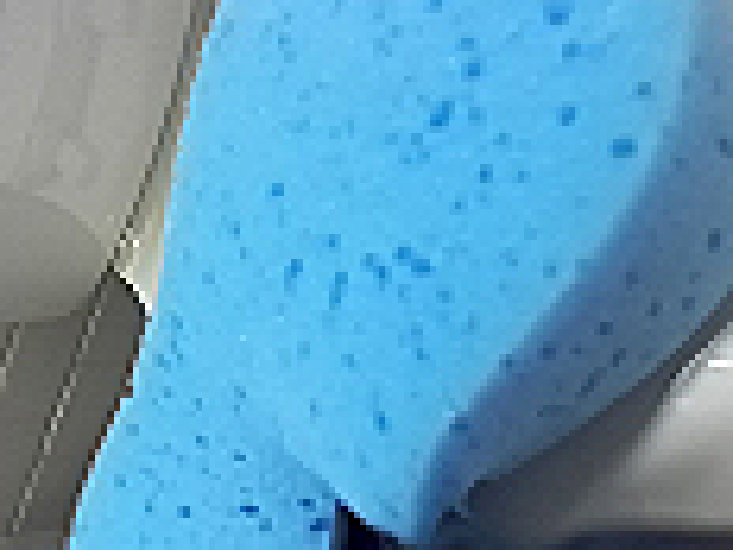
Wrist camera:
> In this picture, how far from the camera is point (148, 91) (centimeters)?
31.6 centimeters
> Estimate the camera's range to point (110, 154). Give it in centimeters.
32.0 centimeters
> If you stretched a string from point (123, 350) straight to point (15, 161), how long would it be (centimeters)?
43.1 centimeters
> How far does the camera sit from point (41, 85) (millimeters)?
279 millimeters
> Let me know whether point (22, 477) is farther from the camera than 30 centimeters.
yes
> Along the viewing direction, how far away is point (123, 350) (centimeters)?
67.2 centimeters
